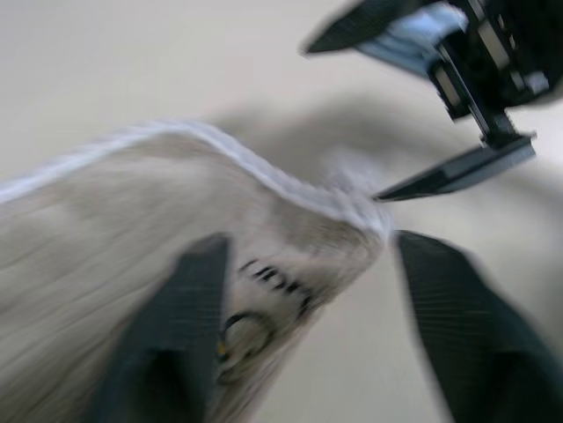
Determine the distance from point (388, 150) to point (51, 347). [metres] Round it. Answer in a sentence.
The vector from point (388, 150) to point (51, 347) has a length of 0.23 m.
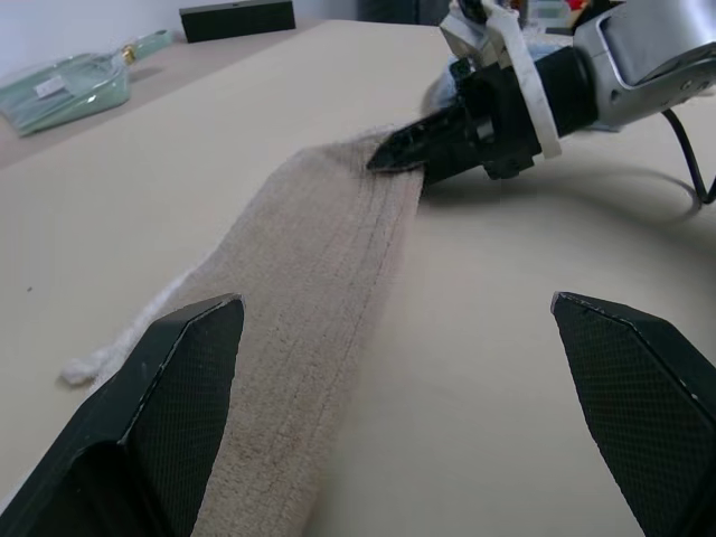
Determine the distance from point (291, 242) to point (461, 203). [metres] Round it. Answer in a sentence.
The vector from point (291, 242) to point (461, 203) has a length of 0.11 m.
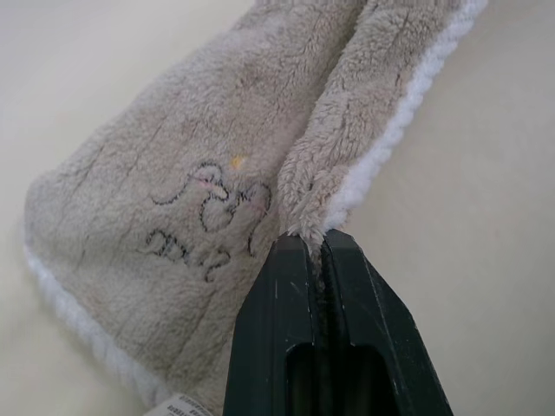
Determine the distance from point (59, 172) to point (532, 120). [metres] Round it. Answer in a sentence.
The vector from point (59, 172) to point (532, 120) has a length of 0.17 m.
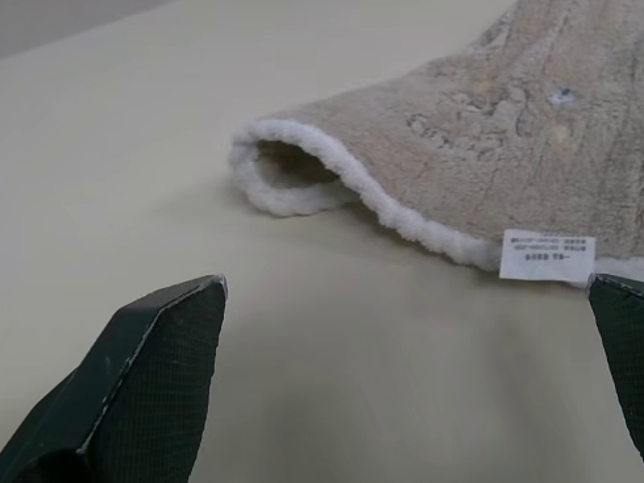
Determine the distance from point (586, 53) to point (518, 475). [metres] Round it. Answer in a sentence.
The vector from point (586, 53) to point (518, 475) has a length of 0.18 m.
